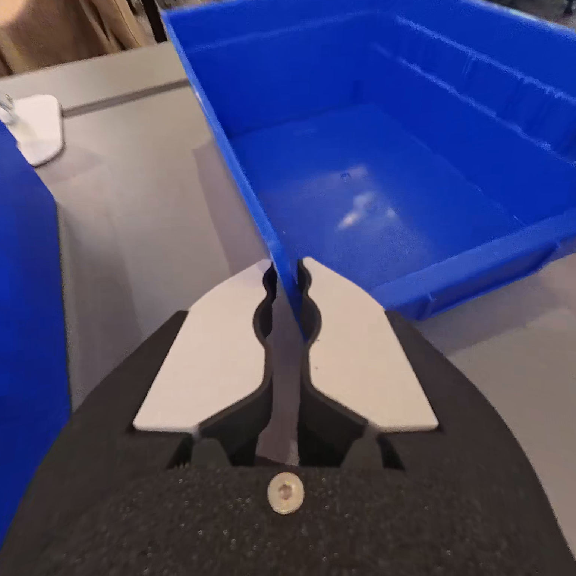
Input: Of the blue bin at column 436, row 88 and the spot at pixel column 514, row 340, which has the smaller depth? Answer in a sentence.
Output: Between the blue bin at column 436, row 88 and the spot at pixel column 514, row 340, the lens is nearest to the spot at pixel column 514, row 340.
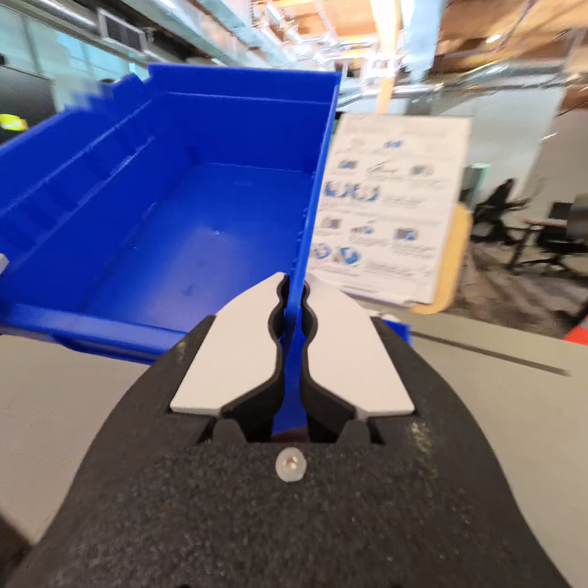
Input: Of the spot at pixel column 39, row 533 and the white poster board at column 388, row 206, which has the smaller depth? Answer in a sentence.
Output: Between the spot at pixel column 39, row 533 and the white poster board at column 388, row 206, the lens is nearest to the spot at pixel column 39, row 533.
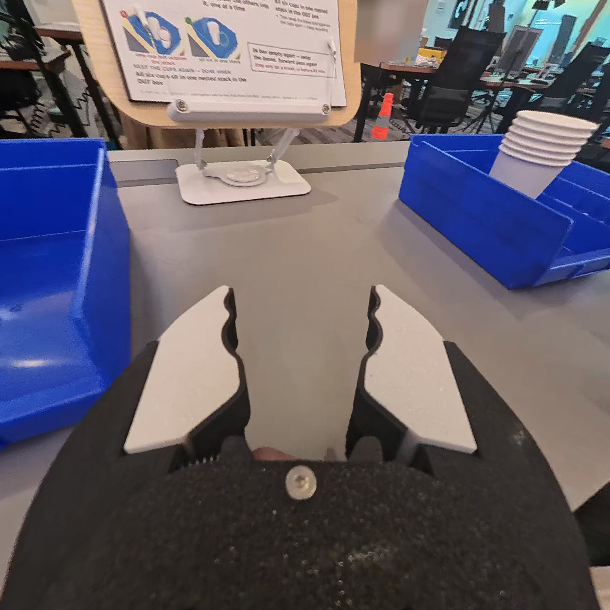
Input: Of the white stand at column 244, row 185 and the spot at pixel column 246, row 224, which has the smaller depth? Answer in a sentence.
Output: Between the white stand at column 244, row 185 and the spot at pixel column 246, row 224, the lens is nearest to the spot at pixel column 246, row 224.
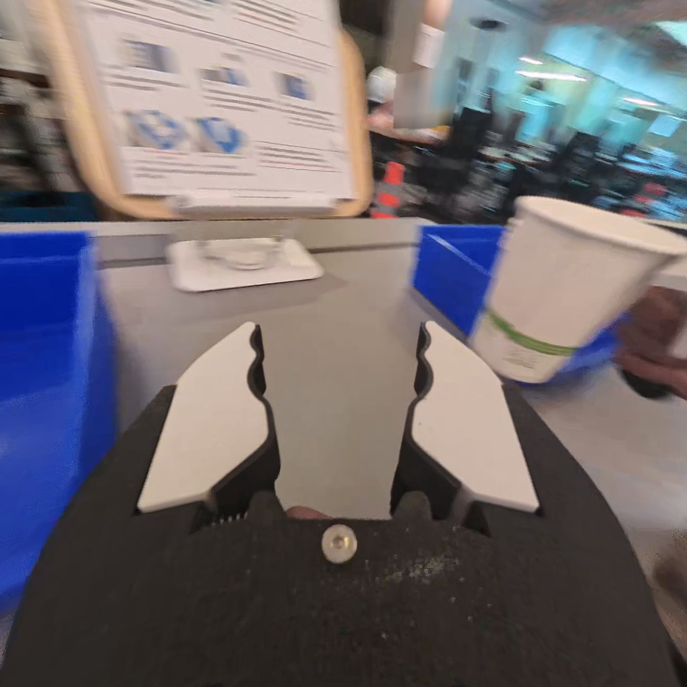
Input: Of the wooden clipboard stand at column 223, row 111 and the spot at pixel column 684, row 602, which has the smaller depth? Answer in a sentence.
Output: Between the wooden clipboard stand at column 223, row 111 and the spot at pixel column 684, row 602, the lens is nearest to the spot at pixel column 684, row 602.
